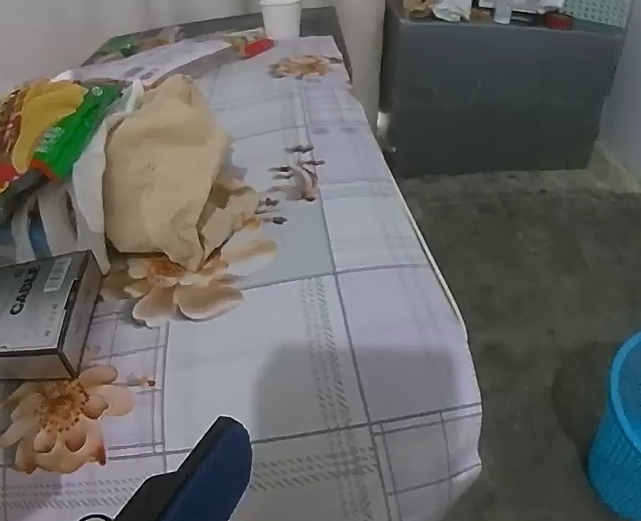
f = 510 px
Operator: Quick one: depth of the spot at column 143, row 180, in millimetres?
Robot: 315
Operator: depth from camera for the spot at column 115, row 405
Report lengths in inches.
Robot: 9.6
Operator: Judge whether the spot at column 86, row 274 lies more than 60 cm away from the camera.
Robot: No
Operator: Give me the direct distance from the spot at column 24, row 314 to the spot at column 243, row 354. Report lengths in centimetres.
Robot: 14.0
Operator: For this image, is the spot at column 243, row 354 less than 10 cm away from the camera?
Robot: No
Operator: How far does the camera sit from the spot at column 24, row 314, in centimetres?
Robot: 26.2
